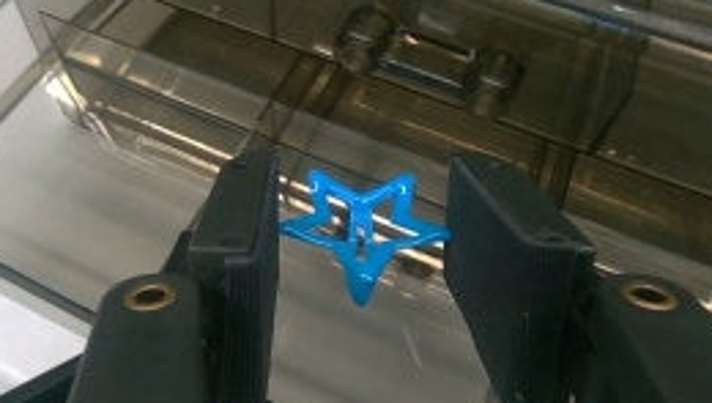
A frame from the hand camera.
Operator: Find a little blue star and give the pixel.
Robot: <360, 228>
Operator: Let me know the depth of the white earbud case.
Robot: I can't tell, because I don't see any white earbud case.
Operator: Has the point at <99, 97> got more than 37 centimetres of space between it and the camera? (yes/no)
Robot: no
